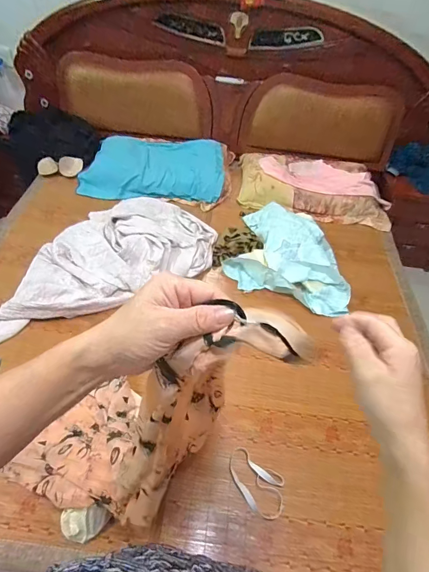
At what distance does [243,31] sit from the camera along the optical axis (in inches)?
72.13

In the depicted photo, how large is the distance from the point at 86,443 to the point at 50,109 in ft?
6.267

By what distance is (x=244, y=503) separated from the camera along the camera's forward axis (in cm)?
88.5

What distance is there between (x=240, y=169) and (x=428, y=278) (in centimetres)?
129.9

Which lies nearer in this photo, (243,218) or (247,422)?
(247,422)

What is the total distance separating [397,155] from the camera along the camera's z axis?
2.039m

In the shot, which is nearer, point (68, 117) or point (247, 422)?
point (247, 422)

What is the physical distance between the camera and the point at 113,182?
1804 mm

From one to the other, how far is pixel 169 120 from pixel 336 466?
6.198 feet

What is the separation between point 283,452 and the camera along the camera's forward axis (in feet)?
3.242

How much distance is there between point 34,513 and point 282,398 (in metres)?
0.761

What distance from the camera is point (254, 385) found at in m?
1.152

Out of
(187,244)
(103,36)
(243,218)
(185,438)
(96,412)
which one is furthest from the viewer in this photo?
(103,36)

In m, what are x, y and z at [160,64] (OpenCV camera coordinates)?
(-0.282, -1.121, 1.963)

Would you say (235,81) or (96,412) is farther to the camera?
(235,81)

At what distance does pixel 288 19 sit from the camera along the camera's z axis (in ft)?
6.053

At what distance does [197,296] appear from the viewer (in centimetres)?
29.4

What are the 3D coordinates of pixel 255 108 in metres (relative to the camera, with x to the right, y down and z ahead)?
(0.213, -0.918, 1.998)

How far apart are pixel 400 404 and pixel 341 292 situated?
114.0cm

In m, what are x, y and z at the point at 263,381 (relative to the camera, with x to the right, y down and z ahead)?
(0.163, 0.323, 1.159)

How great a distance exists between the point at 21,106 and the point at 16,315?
1.467 meters

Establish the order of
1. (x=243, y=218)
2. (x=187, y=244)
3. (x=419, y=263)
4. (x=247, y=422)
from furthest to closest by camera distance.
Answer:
(x=419, y=263), (x=243, y=218), (x=187, y=244), (x=247, y=422)

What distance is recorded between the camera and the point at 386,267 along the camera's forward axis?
1.556 m
